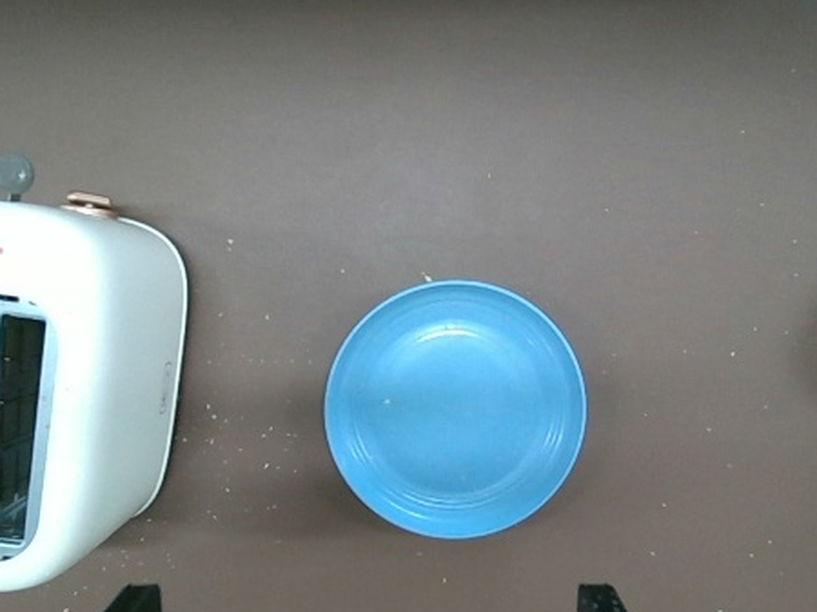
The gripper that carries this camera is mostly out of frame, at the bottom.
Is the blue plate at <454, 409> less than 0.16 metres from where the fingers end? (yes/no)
No.
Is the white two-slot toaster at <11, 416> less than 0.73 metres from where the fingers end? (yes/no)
Yes.
